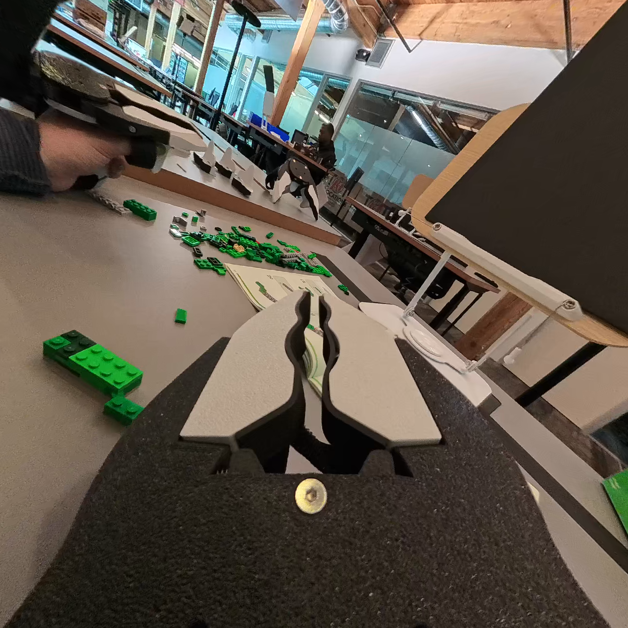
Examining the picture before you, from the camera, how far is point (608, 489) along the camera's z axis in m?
0.345

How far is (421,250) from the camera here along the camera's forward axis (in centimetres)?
174.8

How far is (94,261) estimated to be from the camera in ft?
0.741

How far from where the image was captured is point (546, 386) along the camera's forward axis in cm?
118.6

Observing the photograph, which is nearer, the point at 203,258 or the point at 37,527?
the point at 37,527

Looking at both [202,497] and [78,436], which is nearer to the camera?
[202,497]

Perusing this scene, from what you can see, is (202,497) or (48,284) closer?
(202,497)

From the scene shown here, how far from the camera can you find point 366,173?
4843 mm

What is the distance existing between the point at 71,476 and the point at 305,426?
0.129m

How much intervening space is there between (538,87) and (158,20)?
6413mm

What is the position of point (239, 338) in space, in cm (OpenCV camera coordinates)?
(-2.7, 0.9, 9.5)

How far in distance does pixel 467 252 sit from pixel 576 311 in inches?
5.43

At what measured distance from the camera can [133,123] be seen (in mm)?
254

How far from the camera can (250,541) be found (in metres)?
0.044

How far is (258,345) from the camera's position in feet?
0.299

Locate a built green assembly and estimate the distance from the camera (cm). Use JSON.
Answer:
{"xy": [98, 367], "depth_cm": 14.2}

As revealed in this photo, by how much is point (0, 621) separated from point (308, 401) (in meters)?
0.166

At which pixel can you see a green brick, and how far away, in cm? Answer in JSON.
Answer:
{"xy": [140, 209], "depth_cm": 32.1}

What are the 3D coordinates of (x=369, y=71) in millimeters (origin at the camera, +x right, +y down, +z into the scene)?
(998, -4358, 4741)
